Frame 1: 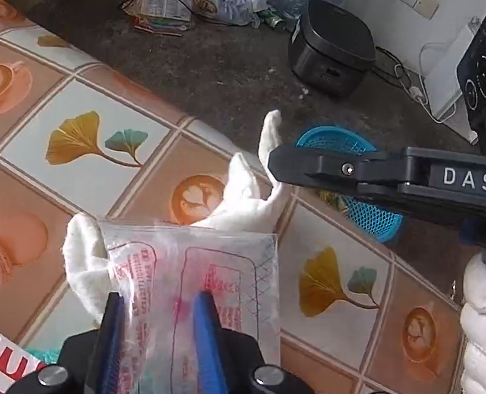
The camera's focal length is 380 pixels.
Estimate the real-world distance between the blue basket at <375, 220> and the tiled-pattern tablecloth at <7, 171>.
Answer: 68.9 centimetres
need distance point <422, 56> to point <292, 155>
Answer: 157.2 centimetres
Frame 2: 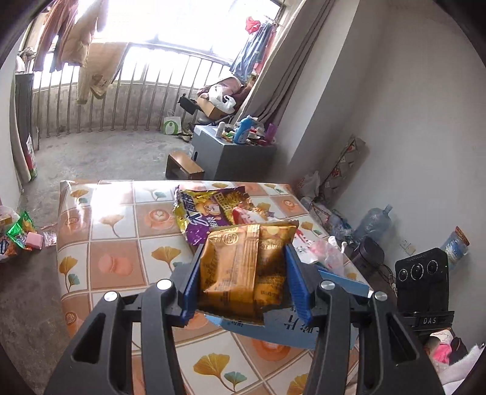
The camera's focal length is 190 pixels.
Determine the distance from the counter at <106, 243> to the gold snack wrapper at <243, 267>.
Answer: 29.6 centimetres
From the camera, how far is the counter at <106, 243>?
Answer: 25.9 centimetres
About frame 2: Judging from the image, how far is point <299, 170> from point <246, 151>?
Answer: 62.0 centimetres
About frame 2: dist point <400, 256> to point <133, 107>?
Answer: 317.1 centimetres
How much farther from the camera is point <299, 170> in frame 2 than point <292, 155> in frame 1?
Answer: 140.8 centimetres
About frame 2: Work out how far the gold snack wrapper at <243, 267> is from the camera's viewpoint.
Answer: 9.1 centimetres
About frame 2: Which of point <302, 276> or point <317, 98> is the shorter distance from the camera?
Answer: point <302, 276>
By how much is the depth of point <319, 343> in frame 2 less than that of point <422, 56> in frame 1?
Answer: 137.2 centimetres
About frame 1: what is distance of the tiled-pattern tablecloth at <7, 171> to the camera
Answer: 21.5 centimetres
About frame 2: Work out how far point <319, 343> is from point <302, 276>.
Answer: 3.6 centimetres
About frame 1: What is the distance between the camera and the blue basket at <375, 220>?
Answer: 74.7 centimetres
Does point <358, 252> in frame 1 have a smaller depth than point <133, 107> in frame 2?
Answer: yep
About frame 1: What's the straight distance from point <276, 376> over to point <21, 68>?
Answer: 29.9 centimetres
